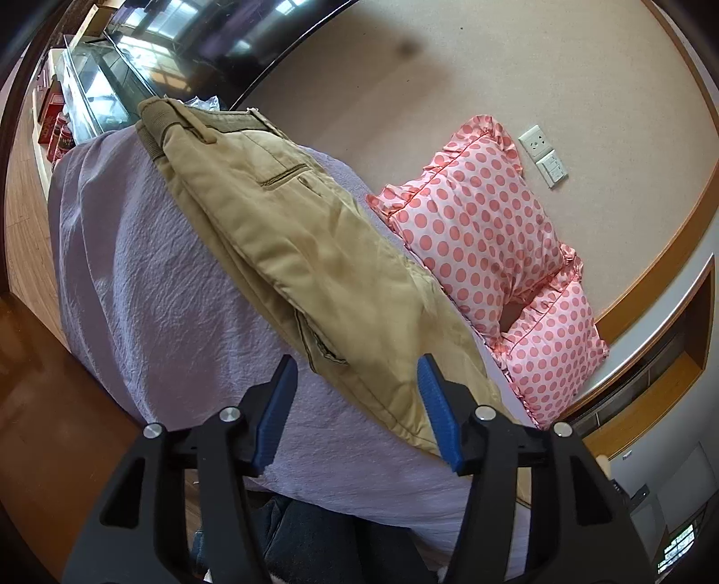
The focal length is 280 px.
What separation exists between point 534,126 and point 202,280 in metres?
0.908

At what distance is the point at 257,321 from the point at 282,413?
0.098 meters

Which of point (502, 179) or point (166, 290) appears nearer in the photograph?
point (166, 290)

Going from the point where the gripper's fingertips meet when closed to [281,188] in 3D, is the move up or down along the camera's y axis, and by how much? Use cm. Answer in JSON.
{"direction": "up", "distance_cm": 11.4}

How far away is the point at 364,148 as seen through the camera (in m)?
0.733

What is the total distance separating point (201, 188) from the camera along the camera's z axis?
0.124m

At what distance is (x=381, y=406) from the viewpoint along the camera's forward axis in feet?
0.525

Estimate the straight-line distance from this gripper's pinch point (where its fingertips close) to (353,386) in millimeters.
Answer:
30

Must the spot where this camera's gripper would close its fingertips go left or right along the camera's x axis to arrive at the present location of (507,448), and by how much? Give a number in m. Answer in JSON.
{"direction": "right", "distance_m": 0.042}

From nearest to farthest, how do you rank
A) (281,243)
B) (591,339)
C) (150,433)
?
(150,433), (281,243), (591,339)

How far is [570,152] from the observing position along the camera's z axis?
0.582 metres

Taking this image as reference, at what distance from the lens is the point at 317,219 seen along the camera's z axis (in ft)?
0.673

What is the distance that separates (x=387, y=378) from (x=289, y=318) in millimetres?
68

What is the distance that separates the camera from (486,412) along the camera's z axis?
0.249 ft

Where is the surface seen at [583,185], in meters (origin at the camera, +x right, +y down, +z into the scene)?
(0.718, -0.352, 0.610)

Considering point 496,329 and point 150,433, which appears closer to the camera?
point 150,433

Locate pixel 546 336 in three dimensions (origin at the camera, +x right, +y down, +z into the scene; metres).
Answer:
(0.528, 0.115, 0.639)

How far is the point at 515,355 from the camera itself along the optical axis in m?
0.657

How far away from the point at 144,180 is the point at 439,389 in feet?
0.730

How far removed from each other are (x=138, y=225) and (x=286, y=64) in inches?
33.54

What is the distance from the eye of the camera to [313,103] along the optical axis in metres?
0.694

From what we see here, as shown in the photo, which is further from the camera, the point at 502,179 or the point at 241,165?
the point at 502,179

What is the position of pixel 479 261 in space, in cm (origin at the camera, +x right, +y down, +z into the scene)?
(29.0, -8.2, 61.2)

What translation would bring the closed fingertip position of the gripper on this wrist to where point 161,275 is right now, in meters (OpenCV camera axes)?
(-0.140, -0.049, 0.030)

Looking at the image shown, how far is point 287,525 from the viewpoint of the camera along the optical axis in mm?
342

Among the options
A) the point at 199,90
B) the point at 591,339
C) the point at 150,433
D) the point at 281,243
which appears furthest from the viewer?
the point at 591,339

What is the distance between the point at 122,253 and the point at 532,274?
2.894 feet
